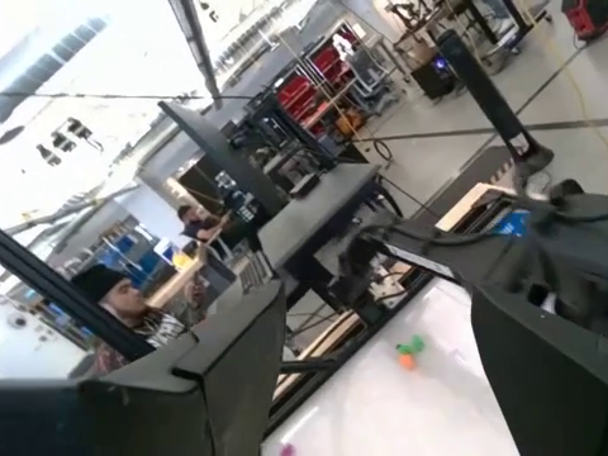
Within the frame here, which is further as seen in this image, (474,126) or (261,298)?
(474,126)

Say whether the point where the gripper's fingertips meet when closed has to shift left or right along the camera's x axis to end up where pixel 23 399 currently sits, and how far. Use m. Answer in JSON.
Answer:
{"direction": "left", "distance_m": 0.045}

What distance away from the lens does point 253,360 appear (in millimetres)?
84

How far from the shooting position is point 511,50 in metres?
3.861

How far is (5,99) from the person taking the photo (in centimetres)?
304.9

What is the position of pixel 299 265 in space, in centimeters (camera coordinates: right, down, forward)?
(-1.0, 10.9, 120.2)

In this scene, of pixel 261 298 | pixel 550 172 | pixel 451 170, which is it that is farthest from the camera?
pixel 451 170

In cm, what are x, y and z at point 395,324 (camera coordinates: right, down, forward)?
(18.4, 19.3, 79.7)

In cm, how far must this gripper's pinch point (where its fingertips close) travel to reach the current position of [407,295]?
76.2

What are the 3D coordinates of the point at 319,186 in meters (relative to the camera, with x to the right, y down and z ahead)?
(0.062, -0.151, 1.505)

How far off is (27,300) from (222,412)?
14.154ft

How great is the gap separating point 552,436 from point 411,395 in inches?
24.51

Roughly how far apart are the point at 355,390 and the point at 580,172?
1927mm

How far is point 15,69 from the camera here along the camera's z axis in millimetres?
2994

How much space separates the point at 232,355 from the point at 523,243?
0.303m

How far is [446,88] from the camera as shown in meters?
4.344

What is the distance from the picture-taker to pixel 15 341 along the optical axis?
3.502 meters

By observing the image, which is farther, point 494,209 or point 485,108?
point 485,108

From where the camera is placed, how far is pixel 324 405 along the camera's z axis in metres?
0.779

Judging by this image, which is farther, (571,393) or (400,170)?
(400,170)

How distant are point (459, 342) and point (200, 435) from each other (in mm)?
654

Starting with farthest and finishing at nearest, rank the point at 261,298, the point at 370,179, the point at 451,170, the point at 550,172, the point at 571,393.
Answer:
the point at 451,170, the point at 550,172, the point at 370,179, the point at 261,298, the point at 571,393

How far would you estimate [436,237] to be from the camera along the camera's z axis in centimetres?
41.2

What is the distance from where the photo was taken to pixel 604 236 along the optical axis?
9.83 inches

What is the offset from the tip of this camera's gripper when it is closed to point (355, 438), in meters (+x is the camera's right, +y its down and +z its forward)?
(0.063, 0.326, 0.550)

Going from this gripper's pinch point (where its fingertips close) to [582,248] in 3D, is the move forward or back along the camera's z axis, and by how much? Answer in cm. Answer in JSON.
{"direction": "forward", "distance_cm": 15.0}

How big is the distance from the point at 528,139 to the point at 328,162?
57.75 inches
